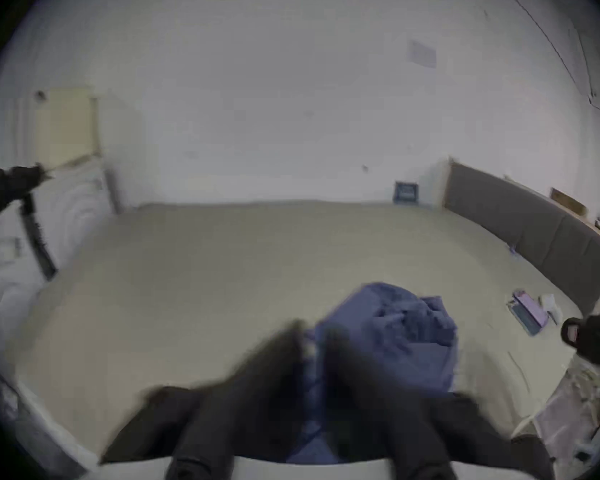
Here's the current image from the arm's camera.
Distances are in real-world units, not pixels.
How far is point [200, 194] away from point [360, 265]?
Somewhere around 0.96 meters.

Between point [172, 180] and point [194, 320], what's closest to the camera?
Point [194, 320] is in front.

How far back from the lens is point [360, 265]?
Looks like 0.59 meters.

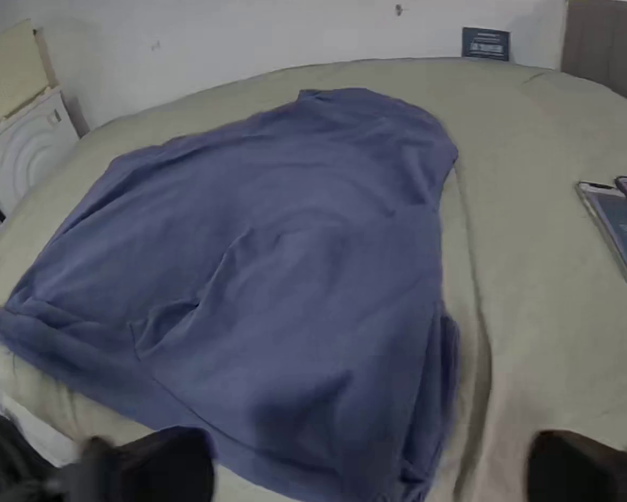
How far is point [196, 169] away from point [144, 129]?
Somewhere around 0.58 meters.

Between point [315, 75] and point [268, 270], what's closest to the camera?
Point [268, 270] is in front.

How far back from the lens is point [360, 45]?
Looks like 0.95 meters.

